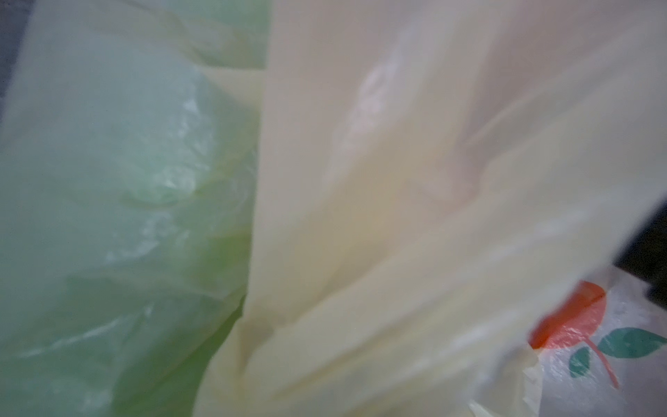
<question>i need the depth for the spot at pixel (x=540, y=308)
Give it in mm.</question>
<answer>148 millimeters</answer>
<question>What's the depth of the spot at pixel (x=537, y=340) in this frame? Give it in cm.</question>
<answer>14.5 centimeters</answer>
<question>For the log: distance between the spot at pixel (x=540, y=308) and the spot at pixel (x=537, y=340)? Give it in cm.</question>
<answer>1.8 centimeters</answer>
